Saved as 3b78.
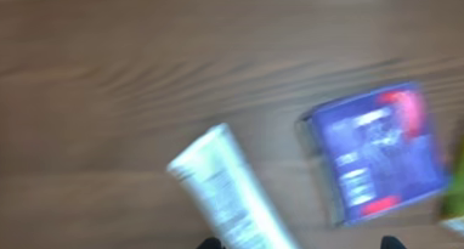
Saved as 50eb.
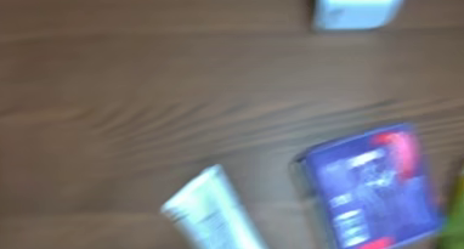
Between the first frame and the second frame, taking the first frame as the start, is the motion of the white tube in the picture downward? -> yes
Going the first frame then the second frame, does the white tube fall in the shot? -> yes
